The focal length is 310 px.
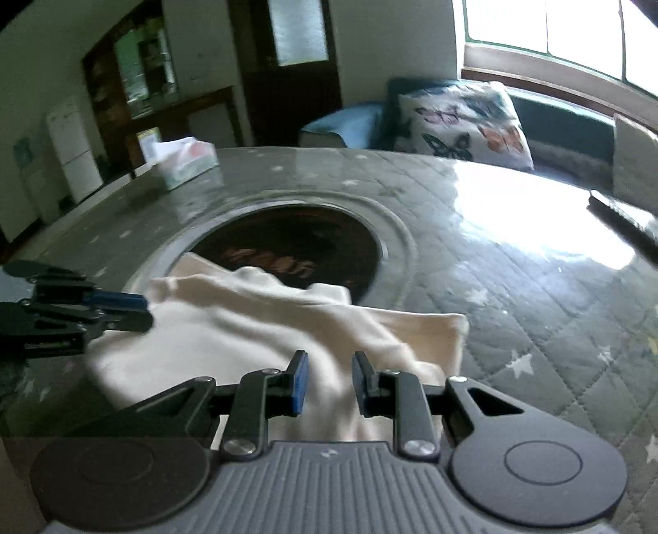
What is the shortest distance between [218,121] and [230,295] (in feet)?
8.728

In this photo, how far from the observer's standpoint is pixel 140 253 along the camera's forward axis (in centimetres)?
36.2

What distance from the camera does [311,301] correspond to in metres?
0.225

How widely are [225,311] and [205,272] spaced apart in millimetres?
79

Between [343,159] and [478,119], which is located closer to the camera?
[343,159]

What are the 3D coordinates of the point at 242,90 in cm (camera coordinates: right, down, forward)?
(-70.3, -157.0, 202.4)

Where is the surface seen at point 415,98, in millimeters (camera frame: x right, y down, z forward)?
(435, -954, 1303)

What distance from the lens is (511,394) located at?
168mm

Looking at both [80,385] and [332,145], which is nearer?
[80,385]

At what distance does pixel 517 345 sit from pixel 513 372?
0.082 feet

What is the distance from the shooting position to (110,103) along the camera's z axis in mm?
2804

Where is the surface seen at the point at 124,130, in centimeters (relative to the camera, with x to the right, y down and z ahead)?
(-169.2, -128.0, 186.1)

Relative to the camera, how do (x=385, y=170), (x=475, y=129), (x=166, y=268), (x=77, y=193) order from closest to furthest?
(x=166, y=268) < (x=385, y=170) < (x=475, y=129) < (x=77, y=193)

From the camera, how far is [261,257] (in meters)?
0.319

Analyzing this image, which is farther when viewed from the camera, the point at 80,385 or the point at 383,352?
the point at 80,385

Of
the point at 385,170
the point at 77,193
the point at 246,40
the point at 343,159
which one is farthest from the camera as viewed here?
the point at 77,193

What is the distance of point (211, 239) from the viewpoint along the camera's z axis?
362 millimetres

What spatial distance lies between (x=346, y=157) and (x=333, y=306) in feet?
1.246

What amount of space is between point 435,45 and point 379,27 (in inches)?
14.25

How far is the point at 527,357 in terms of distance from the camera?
7.36 inches

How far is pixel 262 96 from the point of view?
2.156 meters

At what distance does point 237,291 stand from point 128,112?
4525 mm

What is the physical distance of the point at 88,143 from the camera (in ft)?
9.578
